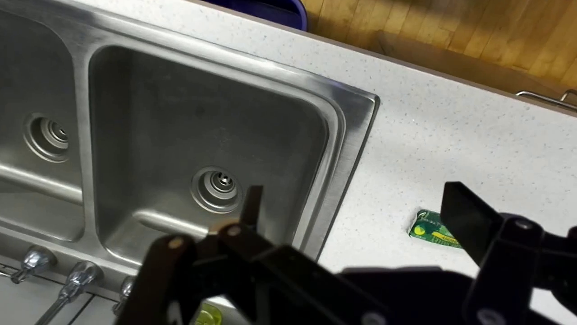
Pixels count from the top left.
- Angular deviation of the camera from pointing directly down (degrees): 30
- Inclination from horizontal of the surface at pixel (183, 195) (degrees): 2
